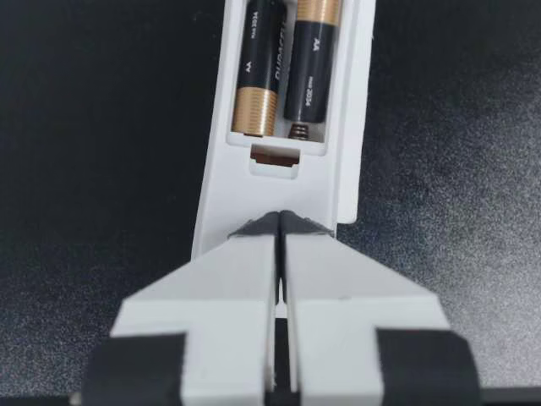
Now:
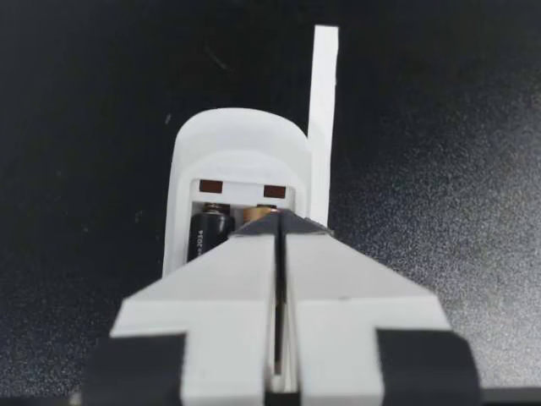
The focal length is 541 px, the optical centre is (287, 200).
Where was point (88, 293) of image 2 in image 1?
[150, 79]
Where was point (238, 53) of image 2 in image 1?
out of view
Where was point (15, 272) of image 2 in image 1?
[83, 57]
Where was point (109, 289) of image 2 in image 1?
[169, 76]
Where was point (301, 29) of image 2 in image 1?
out of view
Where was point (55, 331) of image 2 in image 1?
[119, 111]
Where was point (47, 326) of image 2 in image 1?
[112, 107]
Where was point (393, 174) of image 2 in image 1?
out of view
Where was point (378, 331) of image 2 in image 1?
on the gripper
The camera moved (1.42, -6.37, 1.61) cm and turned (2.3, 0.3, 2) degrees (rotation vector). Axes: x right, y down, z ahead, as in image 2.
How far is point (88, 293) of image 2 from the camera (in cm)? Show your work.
Match in image 1: (150, 79)
Lens distortion: small
Corrected for the turn = (150, 79) rotated by (-2.3, -0.3, -2) degrees = (144, 106)
Disparity in y = 106 - 293 = -187 px
Pixels from centre = 106 - 200 = -94 px
Depth = (focal length · move down - pixels from centre · move ahead) / disparity = (541 · (-6.37) - (-94) · 1.61) / (-187) = (-3446.17 - (-151.34)) / (-187) = -3294.83 / (-187) = 17.6 cm
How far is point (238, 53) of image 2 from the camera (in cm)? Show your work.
Match in image 1: out of view, so can't triangulate
Depth by eye ≈ 18.5 cm
